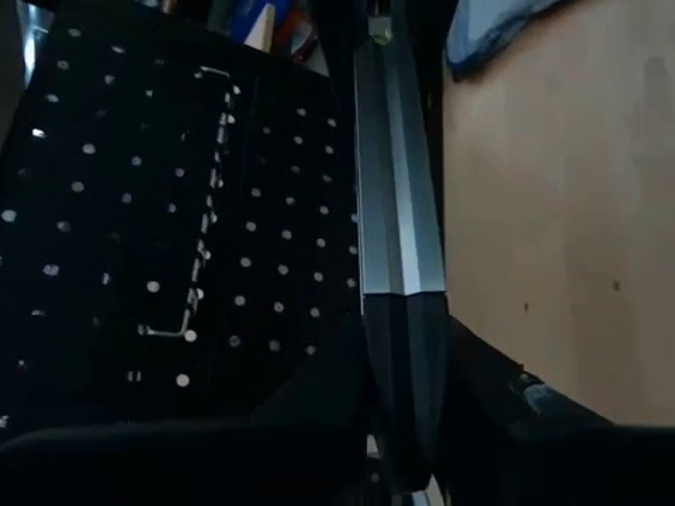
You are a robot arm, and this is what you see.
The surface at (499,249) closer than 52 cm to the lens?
yes
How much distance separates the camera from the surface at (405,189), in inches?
around 3.8 in
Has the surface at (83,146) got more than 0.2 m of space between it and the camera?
yes
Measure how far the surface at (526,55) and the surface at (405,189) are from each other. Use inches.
around 15.1 in
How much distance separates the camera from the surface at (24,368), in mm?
around 295 mm
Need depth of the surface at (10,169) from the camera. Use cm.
around 32.6 cm
